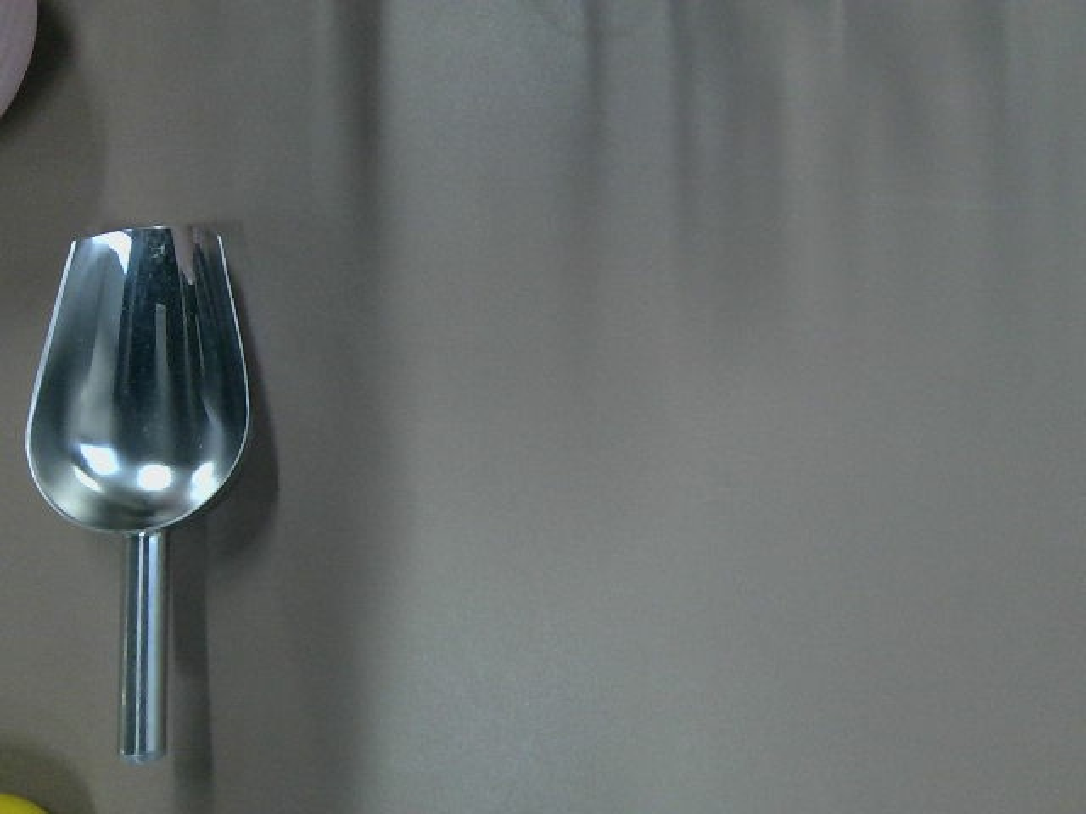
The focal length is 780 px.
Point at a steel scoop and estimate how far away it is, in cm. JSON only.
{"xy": [138, 428], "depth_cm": 35.1}
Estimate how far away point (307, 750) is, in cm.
38.2
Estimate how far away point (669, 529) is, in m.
0.387
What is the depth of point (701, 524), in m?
0.388
